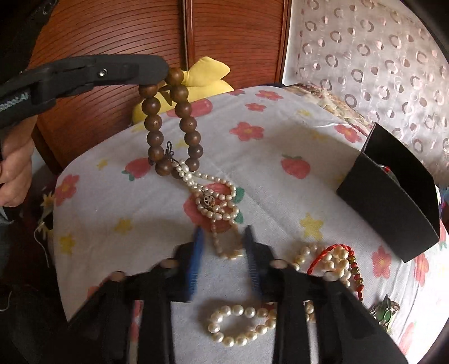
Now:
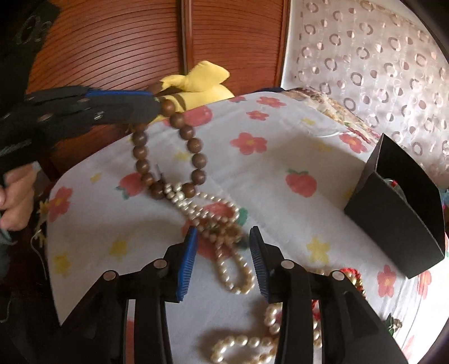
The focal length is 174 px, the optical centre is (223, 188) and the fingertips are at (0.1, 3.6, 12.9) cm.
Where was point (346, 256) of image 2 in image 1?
[339, 234]
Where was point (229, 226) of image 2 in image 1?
[226, 203]
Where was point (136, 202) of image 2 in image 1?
[141, 182]
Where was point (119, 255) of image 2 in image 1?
[124, 231]
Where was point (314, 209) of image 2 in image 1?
[308, 190]
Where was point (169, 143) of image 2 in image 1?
[172, 131]
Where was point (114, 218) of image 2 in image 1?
[119, 198]
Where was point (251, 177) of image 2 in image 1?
[248, 161]
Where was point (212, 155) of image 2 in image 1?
[212, 142]
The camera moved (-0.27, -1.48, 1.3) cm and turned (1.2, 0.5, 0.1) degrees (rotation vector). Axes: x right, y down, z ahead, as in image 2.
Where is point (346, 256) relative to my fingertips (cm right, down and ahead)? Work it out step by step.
In image 1: (339, 234)
Lens distortion: too large to triangulate
Estimated depth ≈ 11.4 cm
Right of the camera ≈ 10.7 cm
Down from the camera ≈ 5.9 cm
Offset = (right, down, depth) - fingertips = (10.7, 5.9, 11.4) - (0.1, 3.6, 12.9) = (10.6, 2.3, -1.5) cm
Between the fingers? no
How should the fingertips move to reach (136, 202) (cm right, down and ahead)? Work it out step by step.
In image 1: (141, 182)
Lens distortion: too large to triangulate
Estimated depth ≈ 15.0 cm
Right of the camera ≈ -8.3 cm
Down from the camera ≈ 1.3 cm
Offset = (right, down, depth) - fingertips = (-8.3, 1.3, 15.0) - (0.1, 3.6, 12.9) = (-8.4, -2.3, 2.1) cm
Between the fingers? no
